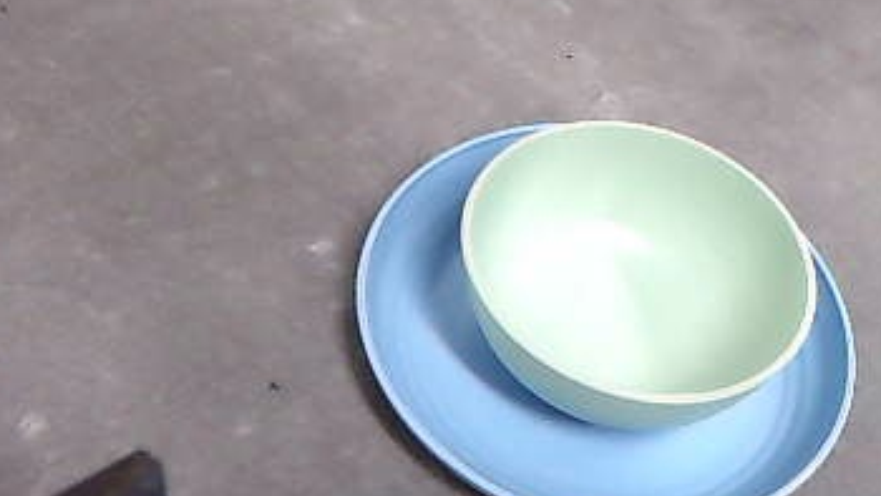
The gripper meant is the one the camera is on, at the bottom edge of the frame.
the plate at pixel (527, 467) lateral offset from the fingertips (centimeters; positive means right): -2.5
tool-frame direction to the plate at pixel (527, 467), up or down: down
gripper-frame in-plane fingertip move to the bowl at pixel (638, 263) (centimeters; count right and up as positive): [1.8, -12.4]
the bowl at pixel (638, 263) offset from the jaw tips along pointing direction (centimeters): 34.4
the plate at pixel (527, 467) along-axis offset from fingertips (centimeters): 24.9
